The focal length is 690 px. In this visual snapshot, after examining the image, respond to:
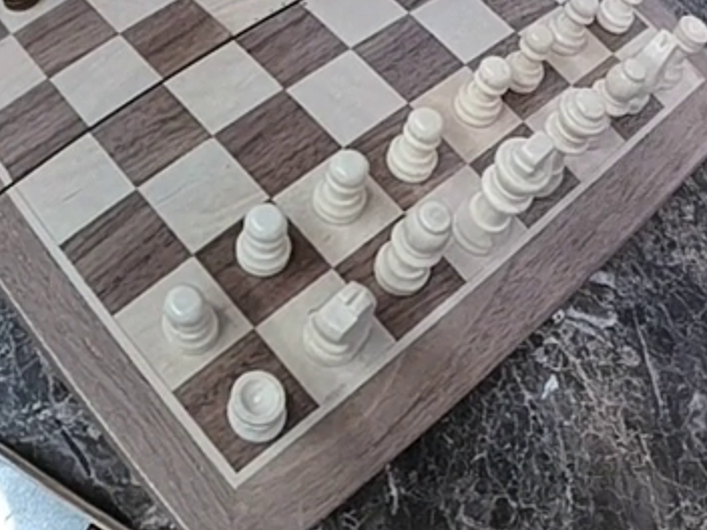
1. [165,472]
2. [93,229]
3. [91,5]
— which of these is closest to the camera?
[165,472]

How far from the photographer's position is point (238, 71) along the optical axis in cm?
23.1

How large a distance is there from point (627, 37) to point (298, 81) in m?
0.14

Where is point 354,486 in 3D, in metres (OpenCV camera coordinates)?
(0.001, 0.063, 0.189)

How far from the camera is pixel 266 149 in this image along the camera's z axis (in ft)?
0.73

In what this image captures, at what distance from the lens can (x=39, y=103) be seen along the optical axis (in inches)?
8.54

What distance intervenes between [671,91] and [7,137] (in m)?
0.26

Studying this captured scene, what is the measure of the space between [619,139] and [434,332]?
11.0 cm

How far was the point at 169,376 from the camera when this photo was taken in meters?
0.19

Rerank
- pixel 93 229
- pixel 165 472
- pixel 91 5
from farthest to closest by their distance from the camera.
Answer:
pixel 91 5, pixel 93 229, pixel 165 472

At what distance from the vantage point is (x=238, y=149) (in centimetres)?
22.0

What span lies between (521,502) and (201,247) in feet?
0.44

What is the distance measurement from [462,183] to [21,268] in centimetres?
14.5

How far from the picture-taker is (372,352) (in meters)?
0.20

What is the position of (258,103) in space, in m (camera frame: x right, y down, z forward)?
(-0.031, -0.055, 0.228)

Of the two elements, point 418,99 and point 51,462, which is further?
point 418,99

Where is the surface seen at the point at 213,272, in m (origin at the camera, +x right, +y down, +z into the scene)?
(-0.042, 0.002, 0.205)

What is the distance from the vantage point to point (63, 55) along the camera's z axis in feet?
0.74

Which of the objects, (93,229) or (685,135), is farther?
(685,135)

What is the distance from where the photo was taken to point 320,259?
0.21m

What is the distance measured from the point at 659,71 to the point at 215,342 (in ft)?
0.59

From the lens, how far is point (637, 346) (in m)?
0.25

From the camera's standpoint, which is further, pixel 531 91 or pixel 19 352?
pixel 531 91
